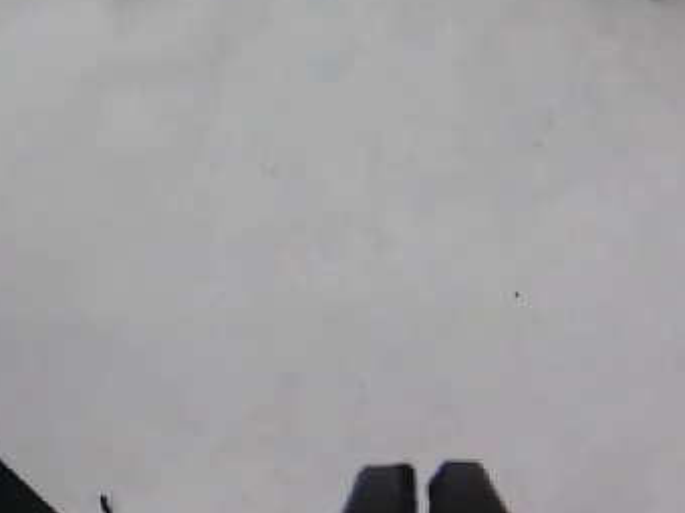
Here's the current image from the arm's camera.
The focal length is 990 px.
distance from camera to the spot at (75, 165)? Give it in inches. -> Somewhere near 14.8 inches.
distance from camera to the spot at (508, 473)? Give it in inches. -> Somewhere near 11.6 inches.
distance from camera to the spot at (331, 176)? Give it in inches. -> Somewhere near 13.4 inches.
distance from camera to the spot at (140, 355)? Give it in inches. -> Somewhere near 13.7 inches.
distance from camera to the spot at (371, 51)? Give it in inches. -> Somewhere near 13.7 inches.
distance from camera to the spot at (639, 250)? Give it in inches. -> Somewhere near 11.8 inches.
